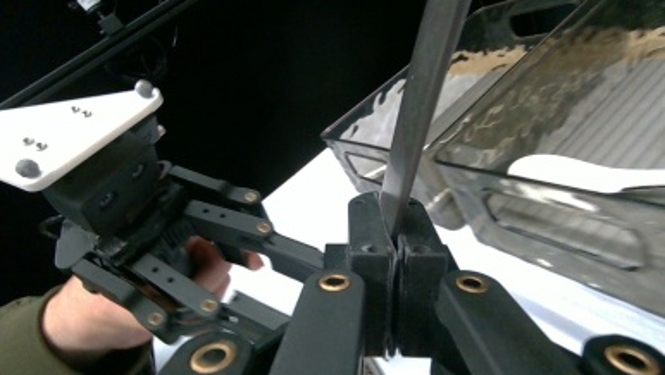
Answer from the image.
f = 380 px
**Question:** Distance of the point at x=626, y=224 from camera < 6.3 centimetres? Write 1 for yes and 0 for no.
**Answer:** 0

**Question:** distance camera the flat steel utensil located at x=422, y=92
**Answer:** 7.4 centimetres

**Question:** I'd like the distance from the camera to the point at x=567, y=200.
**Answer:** 16.1 centimetres

